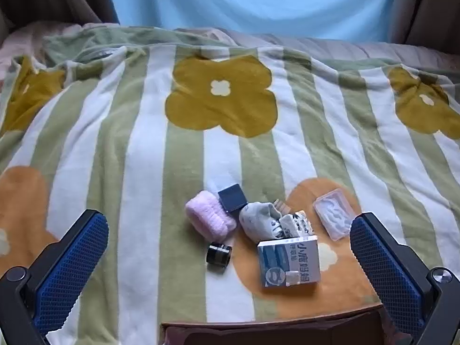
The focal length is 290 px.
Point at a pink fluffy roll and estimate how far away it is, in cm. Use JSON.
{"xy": [210, 218], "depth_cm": 44.9}
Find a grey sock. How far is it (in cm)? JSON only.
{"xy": [261, 220], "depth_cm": 44.0}
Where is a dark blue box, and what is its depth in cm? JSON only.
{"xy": [232, 198], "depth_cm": 47.5}
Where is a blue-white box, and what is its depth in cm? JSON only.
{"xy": [289, 262], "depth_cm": 37.8}
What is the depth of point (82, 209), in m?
0.45
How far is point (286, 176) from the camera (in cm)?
53.1
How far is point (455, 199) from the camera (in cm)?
47.2
